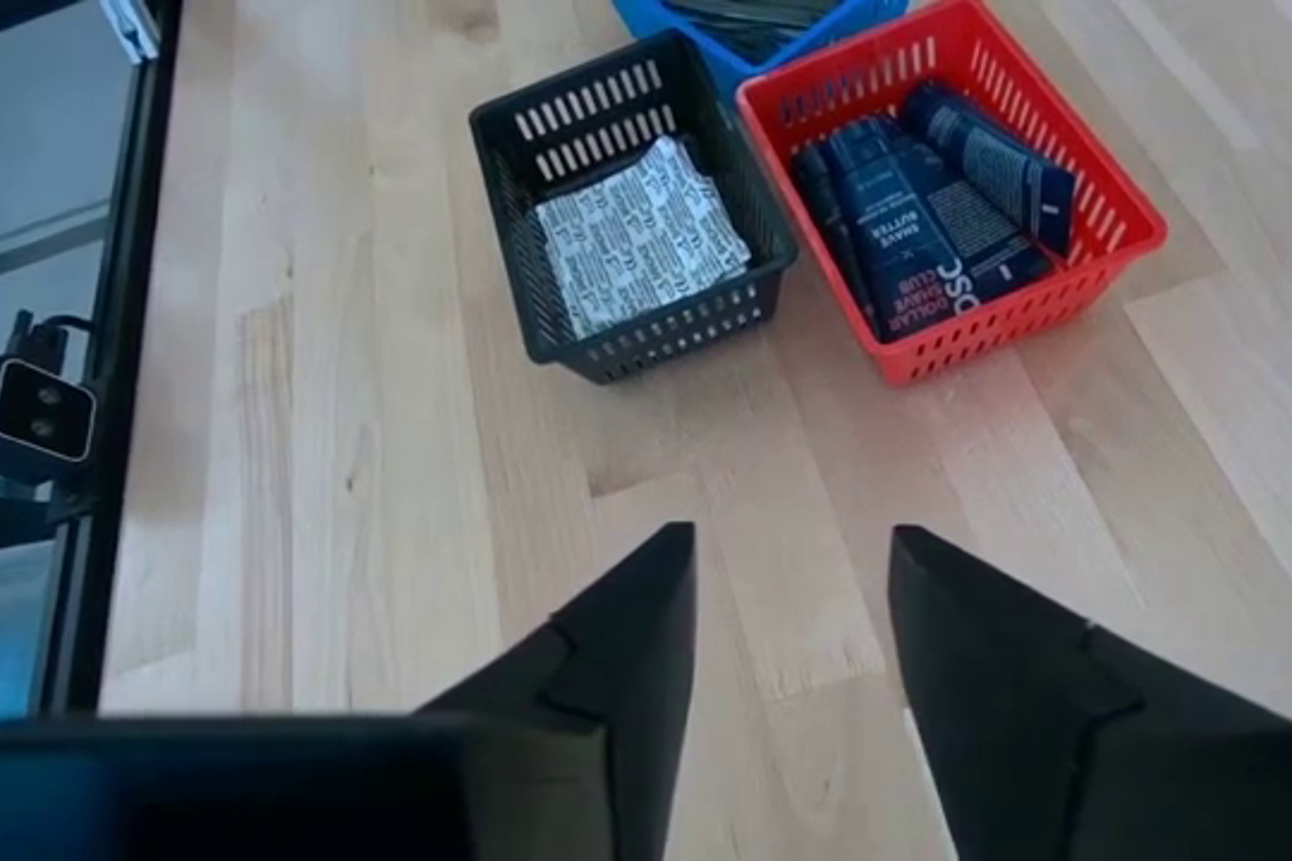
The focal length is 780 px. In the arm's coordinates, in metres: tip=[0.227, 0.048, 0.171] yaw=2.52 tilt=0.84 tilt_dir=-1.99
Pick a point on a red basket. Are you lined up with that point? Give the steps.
Red basket: pixel (948, 44)
Where the gripper would land if it went straight down: (874, 710)
Error right in the image ≈ 0.056 m
Error up in the image ≈ 0.275 m
Image right, in the arm's axes = (cos(yaw), sin(yaw)) = (cos(2.52), sin(2.52)) = (-0.813, 0.582)
Image up, in the arm's axes = (-sin(yaw), cos(yaw)) = (-0.582, -0.813)
Move = error right * image right + error up * image up = 0.056 * (-0.813, 0.582) + 0.275 * (-0.582, -0.813) = (-0.206, -0.191) m
Target = tip + move = (0.227, 0.048) + (-0.206, -0.191) = (0.021, -0.143) m
Length of the move = sqrt((-0.206)^2 + (-0.191)^2) = 0.281 m
Lined up (within 0.02 m)? 0.281 >= 0.02, so no
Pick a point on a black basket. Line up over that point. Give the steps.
Black basket: pixel (565, 130)
Where the gripper would land if it went straight down: (874, 710)
Error right in the image ≈ -0.128 m
Error up in the image ≈ 0.271 m
Image right, in the arm's axes = (cos(yaw), sin(yaw)) = (cos(2.52), sin(2.52)) = (-0.813, 0.582)
Image up, in the arm's axes = (-sin(yaw), cos(yaw)) = (-0.582, -0.813)
Move = error right * image right + error up * image up = -0.128 * (-0.813, 0.582) + 0.271 * (-0.582, -0.813) = (-0.054, -0.295) m
Target = tip + move = (0.227, 0.048) + (-0.054, -0.295) = (0.173, -0.247) m
Length of the move = sqrt((-0.054)^2 + (-0.295)^2) = 0.300 m
Lined up to begin with (within 0.02 m)? 0.300 >= 0.02, so no
